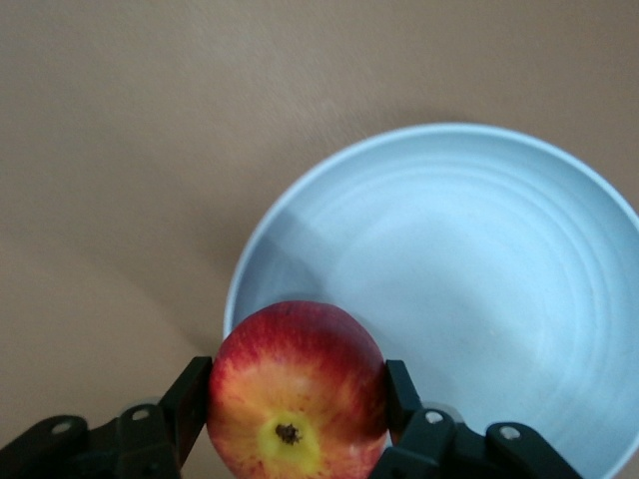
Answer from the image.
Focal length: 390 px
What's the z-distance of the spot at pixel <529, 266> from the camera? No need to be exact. 18 centimetres.
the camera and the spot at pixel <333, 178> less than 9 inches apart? Yep.
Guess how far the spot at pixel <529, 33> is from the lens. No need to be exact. 18 centimetres.
